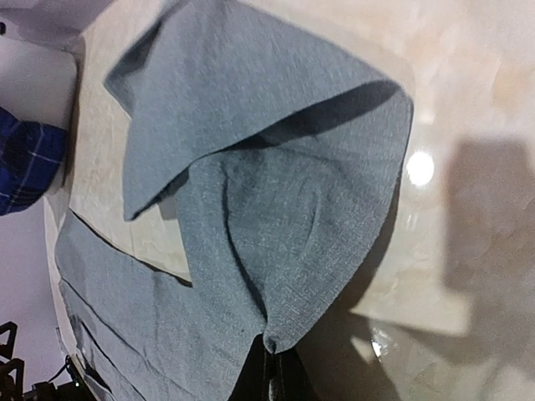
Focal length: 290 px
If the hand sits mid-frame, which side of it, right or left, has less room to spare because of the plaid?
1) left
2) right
1
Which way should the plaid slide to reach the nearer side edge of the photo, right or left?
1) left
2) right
1
